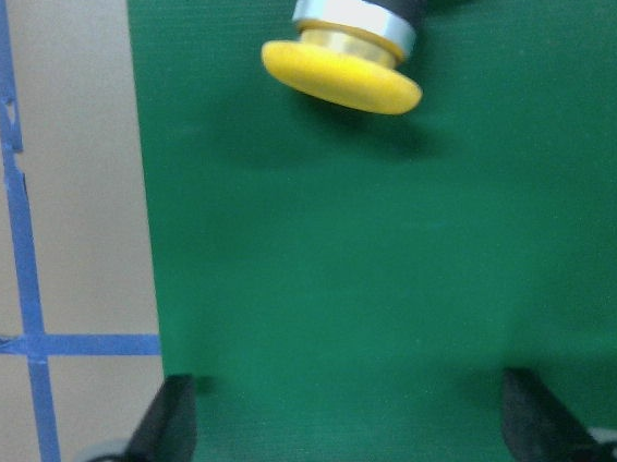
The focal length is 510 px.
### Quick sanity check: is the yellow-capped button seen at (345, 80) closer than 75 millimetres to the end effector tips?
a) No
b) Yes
a

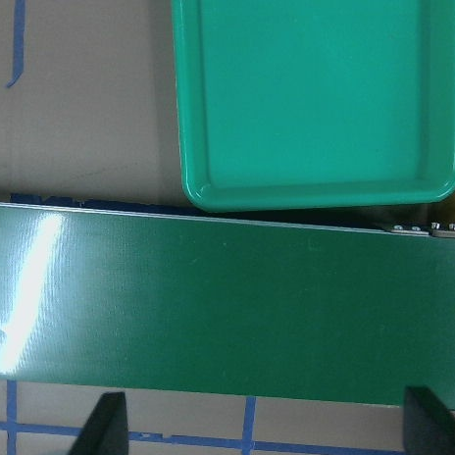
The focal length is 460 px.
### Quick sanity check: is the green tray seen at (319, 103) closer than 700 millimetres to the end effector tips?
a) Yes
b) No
a

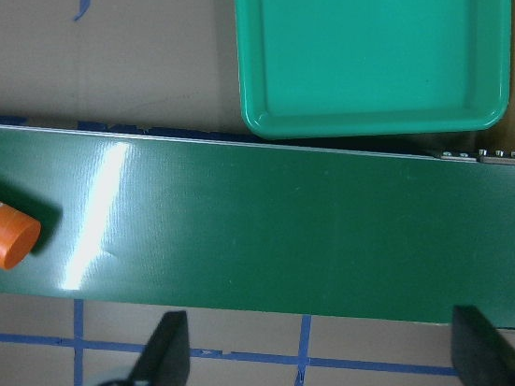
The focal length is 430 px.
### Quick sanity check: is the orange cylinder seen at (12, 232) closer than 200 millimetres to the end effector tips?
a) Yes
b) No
b

